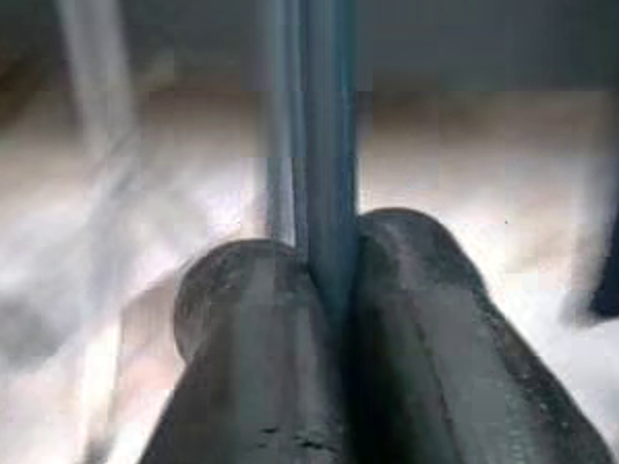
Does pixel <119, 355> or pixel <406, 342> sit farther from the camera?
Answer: pixel <119, 355>
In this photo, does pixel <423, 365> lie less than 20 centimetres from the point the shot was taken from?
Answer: yes
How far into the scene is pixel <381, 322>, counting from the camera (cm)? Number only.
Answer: 7.4
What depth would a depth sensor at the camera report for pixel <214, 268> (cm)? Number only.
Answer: 8.5
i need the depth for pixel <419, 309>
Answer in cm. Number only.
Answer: 7.4
